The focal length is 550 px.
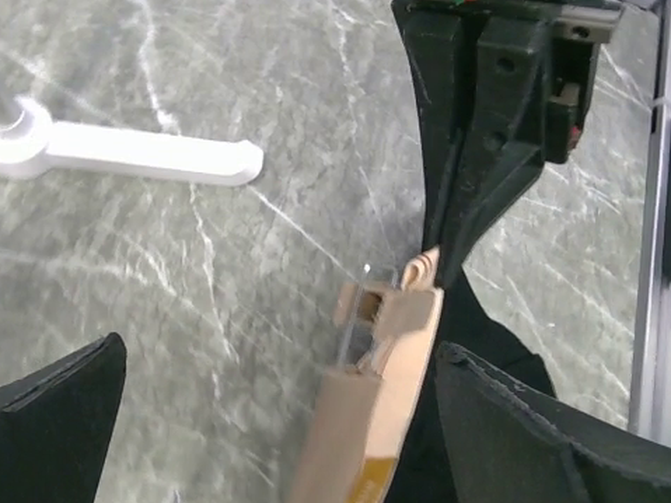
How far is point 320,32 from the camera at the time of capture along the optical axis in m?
0.539

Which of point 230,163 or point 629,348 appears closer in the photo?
point 230,163

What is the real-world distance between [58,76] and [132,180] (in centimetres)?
12.0

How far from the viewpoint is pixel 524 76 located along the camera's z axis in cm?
20.0

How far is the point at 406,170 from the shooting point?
0.491 meters

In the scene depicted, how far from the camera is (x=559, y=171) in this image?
0.528 m

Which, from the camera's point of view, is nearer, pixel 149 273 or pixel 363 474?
pixel 363 474

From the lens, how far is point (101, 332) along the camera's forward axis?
37.5 centimetres

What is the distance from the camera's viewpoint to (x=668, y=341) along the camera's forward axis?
47.2 cm

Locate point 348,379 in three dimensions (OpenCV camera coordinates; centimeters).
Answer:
(0.6, 5.8, 24.6)

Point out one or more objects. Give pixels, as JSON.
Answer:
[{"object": "hanger", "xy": [367, 468]}]

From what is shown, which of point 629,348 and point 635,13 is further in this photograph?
point 635,13

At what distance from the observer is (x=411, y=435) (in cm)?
38.5

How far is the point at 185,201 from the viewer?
43.3 centimetres

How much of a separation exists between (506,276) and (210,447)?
0.899 ft

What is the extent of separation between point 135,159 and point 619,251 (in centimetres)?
42.3

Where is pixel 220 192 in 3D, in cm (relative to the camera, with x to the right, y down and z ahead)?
(-9.3, -4.7, 44.3)

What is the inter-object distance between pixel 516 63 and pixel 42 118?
13.95 inches
